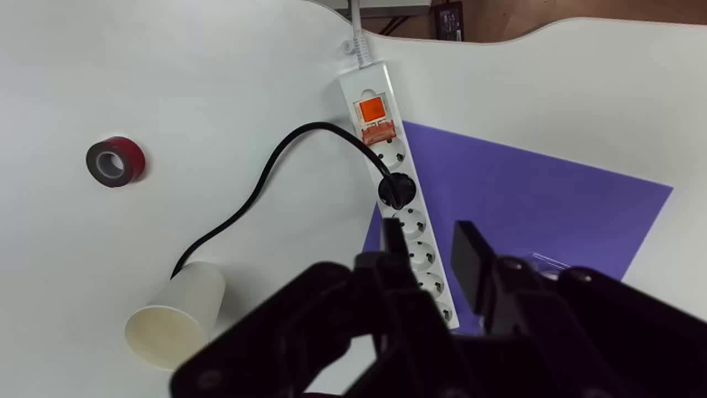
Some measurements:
**Can you tell if the point at x=451, y=103 is more than 100 cm away from the camera? Return a boolean.**
false

**Can you tell if the point at x=302, y=187 is more than 20 cm away from the camera? Return a boolean.**
true

**Can you tell if the point at x=450, y=275 is more than 100 cm away from the camera? Return a boolean.**
false

**Can you tell if the point at x=67, y=102 is more than 100 cm away from the camera? Return a boolean.**
false

**Can you tell if the point at x=473, y=371 is more than 4 cm away from the camera? Return a boolean.**
true

